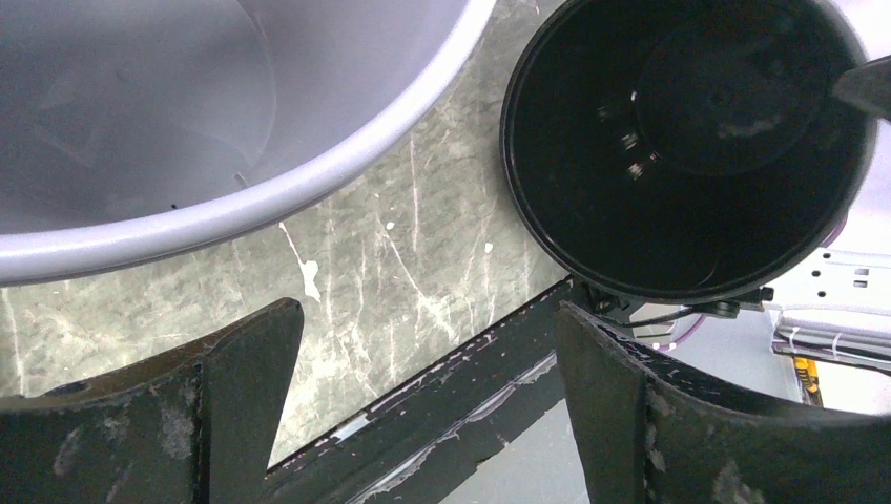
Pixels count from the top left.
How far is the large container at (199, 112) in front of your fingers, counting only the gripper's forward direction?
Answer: About 0.206 m
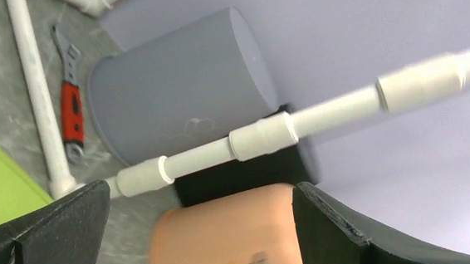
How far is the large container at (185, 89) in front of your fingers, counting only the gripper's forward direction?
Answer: About 0.340 m
